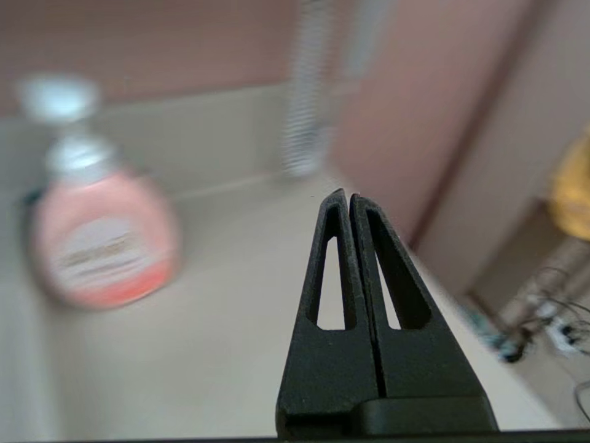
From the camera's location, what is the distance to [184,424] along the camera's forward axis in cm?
33.1

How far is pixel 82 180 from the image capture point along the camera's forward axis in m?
0.296

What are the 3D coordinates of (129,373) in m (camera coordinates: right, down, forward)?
(-0.143, 0.132, 0.353)

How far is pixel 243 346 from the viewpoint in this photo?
1.254ft

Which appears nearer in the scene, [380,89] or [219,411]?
[219,411]

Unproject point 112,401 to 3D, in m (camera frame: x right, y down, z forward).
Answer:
(-0.150, 0.149, 0.336)

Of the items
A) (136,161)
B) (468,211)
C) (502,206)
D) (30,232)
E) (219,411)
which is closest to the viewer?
(219,411)

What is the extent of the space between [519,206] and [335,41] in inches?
17.95

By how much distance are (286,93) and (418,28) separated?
0.202 meters

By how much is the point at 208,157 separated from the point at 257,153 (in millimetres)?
64

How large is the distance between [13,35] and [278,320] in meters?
0.338

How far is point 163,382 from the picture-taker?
35.1 centimetres

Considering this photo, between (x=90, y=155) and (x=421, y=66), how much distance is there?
1.516 feet

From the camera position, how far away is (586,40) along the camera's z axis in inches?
20.61

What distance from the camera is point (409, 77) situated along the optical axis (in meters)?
0.567

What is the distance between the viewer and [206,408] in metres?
0.341

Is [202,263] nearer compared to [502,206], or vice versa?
[202,263]

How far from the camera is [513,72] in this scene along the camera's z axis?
24.56 inches

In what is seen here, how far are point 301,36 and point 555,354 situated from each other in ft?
3.989

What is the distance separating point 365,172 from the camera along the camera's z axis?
674 millimetres

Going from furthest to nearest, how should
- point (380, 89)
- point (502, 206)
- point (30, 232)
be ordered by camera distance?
point (502, 206) > point (380, 89) > point (30, 232)

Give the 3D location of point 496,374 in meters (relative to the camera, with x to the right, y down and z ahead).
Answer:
(0.206, 0.156, 0.389)

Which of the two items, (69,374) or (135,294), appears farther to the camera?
(135,294)
